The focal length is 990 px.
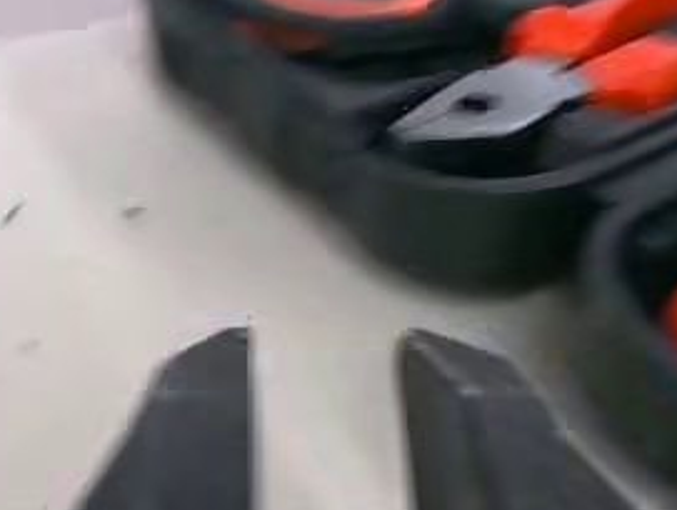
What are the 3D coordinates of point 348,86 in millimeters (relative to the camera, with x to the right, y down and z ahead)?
(1, -37, 222)

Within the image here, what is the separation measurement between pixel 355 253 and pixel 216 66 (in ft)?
0.172

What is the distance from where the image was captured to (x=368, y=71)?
23.1 centimetres

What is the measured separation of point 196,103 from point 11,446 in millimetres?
120

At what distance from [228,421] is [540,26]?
18.1 cm

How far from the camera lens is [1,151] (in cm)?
23.3

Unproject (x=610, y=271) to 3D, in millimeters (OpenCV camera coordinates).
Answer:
(45, 3, 170)

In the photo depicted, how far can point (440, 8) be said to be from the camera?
0.793 ft

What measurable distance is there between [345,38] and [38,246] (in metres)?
0.085

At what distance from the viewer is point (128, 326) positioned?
0.613ft

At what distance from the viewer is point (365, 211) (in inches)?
7.63

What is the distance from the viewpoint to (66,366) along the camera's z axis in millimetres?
177

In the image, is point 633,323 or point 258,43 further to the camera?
point 258,43

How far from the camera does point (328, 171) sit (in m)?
0.198

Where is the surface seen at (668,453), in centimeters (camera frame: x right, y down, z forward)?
(5.2, 3.2, 16.1)

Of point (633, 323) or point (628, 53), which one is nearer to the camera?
point (633, 323)

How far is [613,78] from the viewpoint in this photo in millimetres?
222

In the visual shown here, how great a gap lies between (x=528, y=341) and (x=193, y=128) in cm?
10.3

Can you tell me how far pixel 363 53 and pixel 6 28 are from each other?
116 mm

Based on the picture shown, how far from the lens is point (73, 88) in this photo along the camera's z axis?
26.0cm
